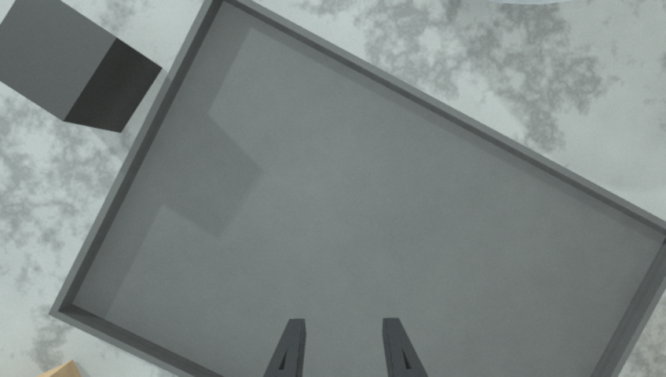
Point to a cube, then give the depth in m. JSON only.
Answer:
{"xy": [72, 65], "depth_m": 0.126}

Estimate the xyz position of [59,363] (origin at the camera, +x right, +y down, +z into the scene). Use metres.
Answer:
(-0.131, 0.084, 0.167)

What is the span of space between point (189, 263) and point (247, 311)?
0.035m

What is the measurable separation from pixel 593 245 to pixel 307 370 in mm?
151

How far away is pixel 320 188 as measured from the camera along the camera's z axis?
16.4cm

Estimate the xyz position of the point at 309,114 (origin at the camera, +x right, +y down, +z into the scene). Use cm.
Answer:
(-1.1, -3.5, 16.2)

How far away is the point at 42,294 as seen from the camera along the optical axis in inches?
6.49

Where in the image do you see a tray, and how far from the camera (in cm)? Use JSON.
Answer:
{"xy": [350, 225], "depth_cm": 16.5}

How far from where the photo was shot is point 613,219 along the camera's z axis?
16.8cm

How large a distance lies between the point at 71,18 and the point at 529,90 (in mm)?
194

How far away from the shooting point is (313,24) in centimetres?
16.3

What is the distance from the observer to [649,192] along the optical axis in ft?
0.563

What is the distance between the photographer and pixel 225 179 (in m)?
0.162

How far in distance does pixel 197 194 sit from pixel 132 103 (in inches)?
1.96

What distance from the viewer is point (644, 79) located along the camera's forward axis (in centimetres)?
16.9

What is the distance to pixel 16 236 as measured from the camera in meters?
0.164
